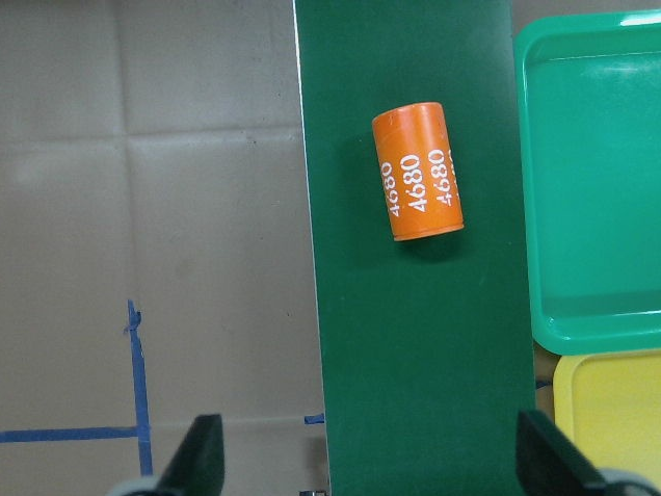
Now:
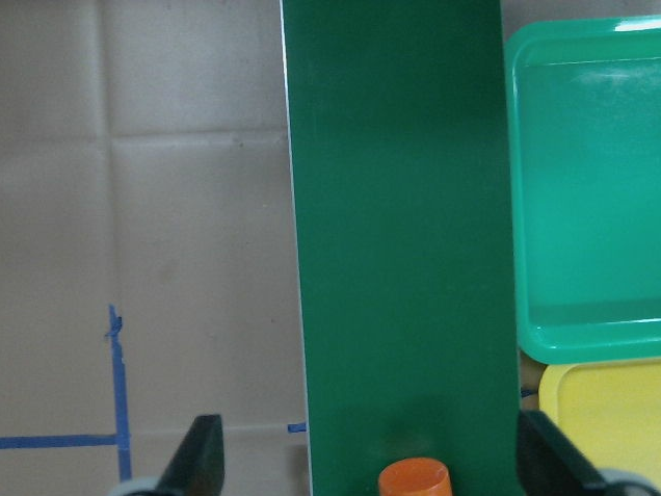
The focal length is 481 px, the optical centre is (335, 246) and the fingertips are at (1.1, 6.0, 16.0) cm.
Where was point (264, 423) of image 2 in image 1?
[281, 415]
